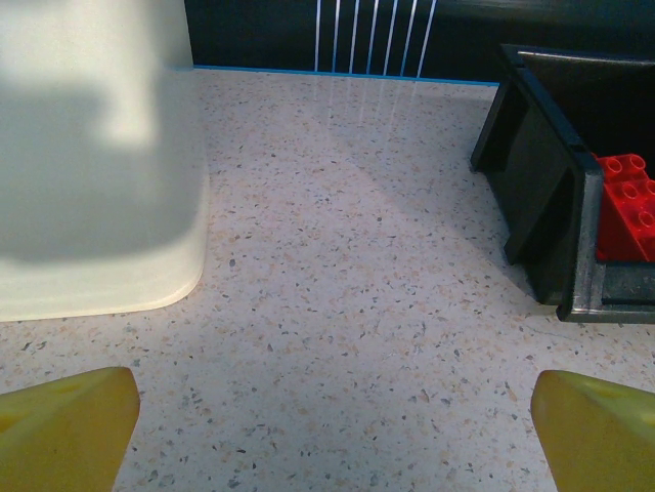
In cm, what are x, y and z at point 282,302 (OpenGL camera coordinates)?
(-2.3, -3.0, -20.6)

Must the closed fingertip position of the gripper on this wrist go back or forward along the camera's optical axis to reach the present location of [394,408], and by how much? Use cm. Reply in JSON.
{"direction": "forward", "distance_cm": 7.9}

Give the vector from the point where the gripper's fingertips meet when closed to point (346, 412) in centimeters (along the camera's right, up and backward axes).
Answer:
(0.7, -3.7, -7.7)

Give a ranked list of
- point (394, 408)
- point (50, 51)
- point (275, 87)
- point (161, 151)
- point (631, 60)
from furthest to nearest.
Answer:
point (275, 87) > point (631, 60) > point (394, 408) > point (161, 151) > point (50, 51)

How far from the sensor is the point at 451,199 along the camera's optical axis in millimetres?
272

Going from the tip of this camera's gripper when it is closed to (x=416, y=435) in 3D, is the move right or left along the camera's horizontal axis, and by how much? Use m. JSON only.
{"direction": "right", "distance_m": 0.036}

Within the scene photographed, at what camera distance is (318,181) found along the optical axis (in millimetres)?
277

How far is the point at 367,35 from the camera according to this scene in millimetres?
400

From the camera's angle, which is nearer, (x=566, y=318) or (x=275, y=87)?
(x=566, y=318)

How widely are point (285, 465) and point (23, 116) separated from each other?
0.149 meters

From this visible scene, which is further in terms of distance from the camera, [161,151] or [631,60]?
[631,60]

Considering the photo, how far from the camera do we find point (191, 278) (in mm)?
205

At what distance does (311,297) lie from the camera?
21.0cm

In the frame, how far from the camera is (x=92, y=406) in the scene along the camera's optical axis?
78mm

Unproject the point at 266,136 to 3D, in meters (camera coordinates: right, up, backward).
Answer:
(-0.047, 0.085, -0.311)

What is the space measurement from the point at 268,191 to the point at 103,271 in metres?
0.121

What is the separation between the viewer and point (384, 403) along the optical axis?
174 millimetres

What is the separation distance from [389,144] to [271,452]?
23.7 centimetres

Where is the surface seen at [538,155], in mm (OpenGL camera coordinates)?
(115, 49, -215)

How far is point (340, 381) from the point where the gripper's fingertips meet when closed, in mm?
90

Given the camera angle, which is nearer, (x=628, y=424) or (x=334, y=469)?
(x=628, y=424)

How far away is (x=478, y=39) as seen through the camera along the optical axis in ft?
1.324

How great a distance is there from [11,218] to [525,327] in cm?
23.2

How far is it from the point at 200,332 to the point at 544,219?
0.180 meters

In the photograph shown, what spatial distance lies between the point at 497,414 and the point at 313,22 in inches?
14.81

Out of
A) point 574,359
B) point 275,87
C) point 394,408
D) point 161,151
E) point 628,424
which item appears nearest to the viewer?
point 628,424

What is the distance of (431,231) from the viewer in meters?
0.250
